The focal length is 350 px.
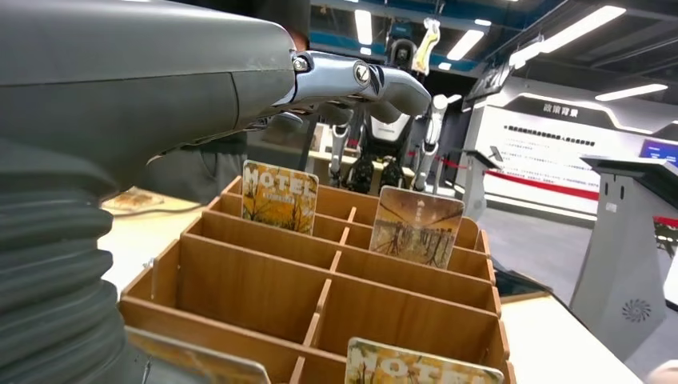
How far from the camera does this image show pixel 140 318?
0.17 metres

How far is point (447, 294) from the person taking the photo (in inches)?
8.83

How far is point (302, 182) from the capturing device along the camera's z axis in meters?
0.23

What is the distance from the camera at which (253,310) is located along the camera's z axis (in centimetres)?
21.6

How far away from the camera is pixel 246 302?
0.21m

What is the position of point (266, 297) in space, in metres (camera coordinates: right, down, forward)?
(-0.045, 0.067, 0.213)

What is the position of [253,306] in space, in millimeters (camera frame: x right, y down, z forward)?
(-54, 73, 215)

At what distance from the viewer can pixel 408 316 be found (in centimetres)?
20.3

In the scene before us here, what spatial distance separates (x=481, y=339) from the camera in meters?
0.20

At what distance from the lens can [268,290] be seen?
212mm

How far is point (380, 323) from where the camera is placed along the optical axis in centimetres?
20.7

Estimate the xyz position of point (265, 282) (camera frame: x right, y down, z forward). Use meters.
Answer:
(-0.046, 0.057, 0.211)
